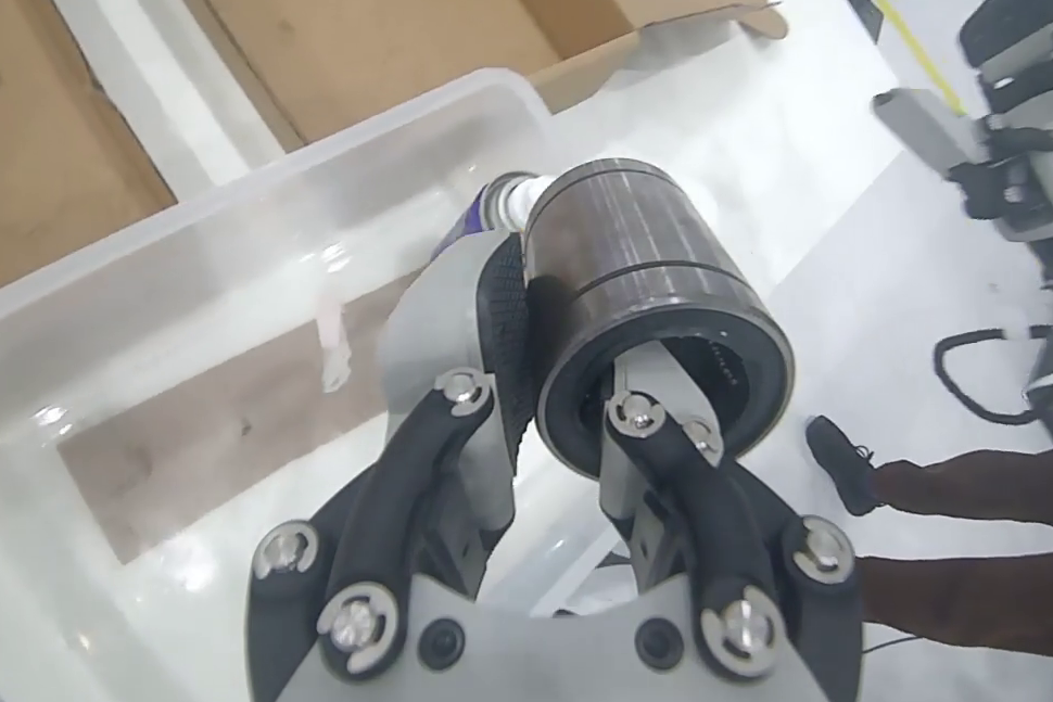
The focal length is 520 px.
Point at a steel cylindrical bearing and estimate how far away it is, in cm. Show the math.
Location: (642, 268)
Edges: (529, 328), (758, 295)
Size in the image = √((758 − 529)² + (328 − 295)²) = 231 px
True size ≈ 5.2 cm
Depth = focal length × true size ÷ size in the image = 520 × 5.2 ÷ 231 = 11.7 cm
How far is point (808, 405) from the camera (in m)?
1.386
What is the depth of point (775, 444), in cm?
130.1
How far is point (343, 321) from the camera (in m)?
0.274
